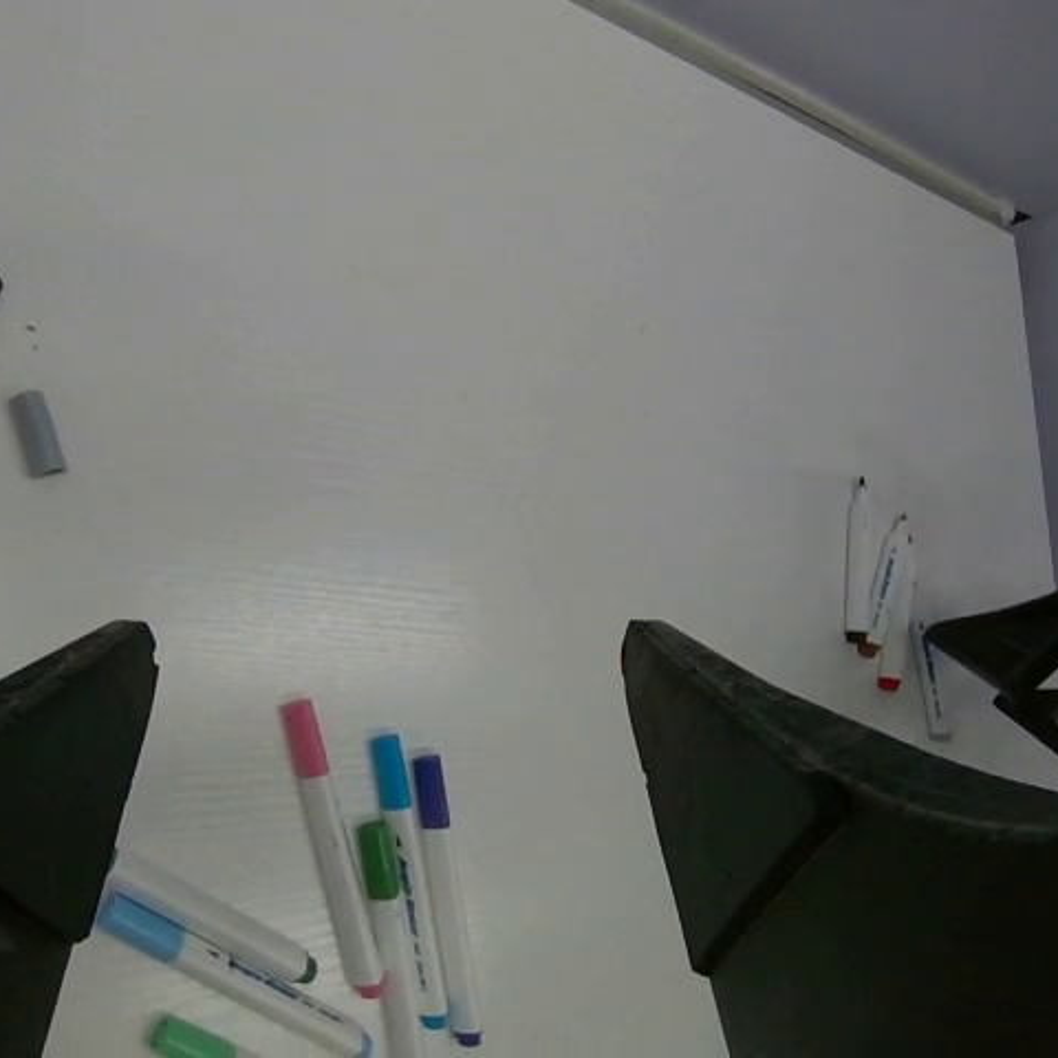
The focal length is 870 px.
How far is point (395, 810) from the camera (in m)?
0.359
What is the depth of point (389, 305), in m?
0.401
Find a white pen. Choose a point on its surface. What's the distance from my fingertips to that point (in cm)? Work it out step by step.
Where the fingertips would meet: at (386, 635), depth ~ 14.9 cm
White pen: at (298, 715), depth ~ 34.5 cm
Forward = object depth - fingertip depth = 34.5 - 14.9 = 19.6 cm
Right of the fingertips ~ -4.3 cm
Down from the fingertips ~ 5.3 cm
Straight-line distance = sqrt(forward**2 + right**2 + down**2) = sqrt(19.6**2 + (-4.3)**2 + 5.3**2) = 20.8 cm
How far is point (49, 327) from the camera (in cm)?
32.2
